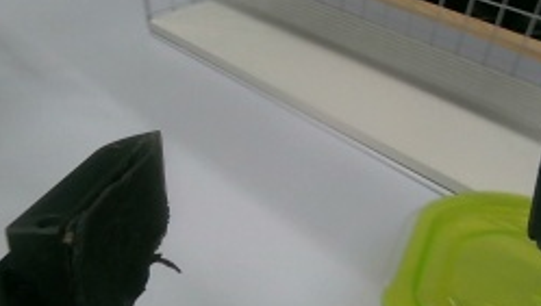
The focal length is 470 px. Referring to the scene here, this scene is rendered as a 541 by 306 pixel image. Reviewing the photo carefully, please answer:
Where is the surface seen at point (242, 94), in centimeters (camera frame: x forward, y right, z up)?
(37.6, -2.2, 4.7)

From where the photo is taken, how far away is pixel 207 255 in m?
0.25

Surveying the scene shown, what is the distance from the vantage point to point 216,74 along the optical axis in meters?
0.40

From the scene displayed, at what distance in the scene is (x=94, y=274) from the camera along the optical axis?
0.07 meters

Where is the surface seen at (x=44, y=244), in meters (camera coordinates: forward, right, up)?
(0.066, -0.030, -0.012)

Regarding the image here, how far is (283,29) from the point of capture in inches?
17.10

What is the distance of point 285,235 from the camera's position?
0.27 meters

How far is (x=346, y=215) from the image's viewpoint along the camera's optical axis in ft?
0.91

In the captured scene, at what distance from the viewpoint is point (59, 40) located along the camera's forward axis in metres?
0.43

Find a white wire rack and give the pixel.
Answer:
(450,20)

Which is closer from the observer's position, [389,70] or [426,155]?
[426,155]

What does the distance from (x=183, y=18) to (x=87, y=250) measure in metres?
0.41

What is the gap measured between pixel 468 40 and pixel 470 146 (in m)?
0.20

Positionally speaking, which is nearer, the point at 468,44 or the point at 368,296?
the point at 368,296

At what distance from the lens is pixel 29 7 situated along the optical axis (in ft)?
1.60

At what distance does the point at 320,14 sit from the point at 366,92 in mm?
146

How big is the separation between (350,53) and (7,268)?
1.200 feet

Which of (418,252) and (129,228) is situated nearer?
(129,228)
